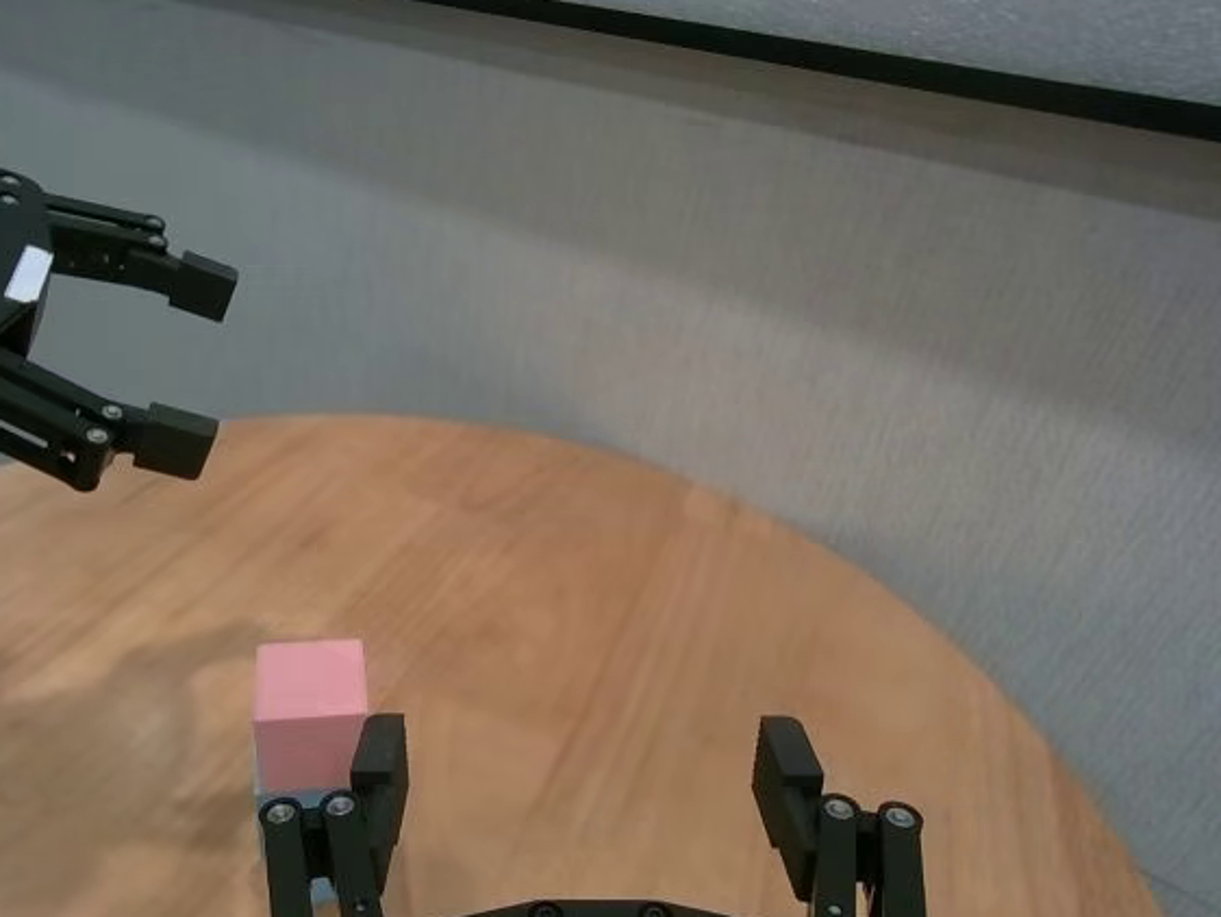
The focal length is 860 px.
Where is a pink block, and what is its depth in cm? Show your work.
Position in the image: (311, 683)
Opposite edges: (310, 642), (310, 787)
Span in pixels = 787 − 642 = 145 px
Real span ≈ 4.1 cm
Depth = focal length × real span / span in pixels = 860 × 4.1 / 145 = 24.3 cm
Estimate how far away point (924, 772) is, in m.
0.354
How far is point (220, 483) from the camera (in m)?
0.480
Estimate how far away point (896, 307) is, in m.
0.431
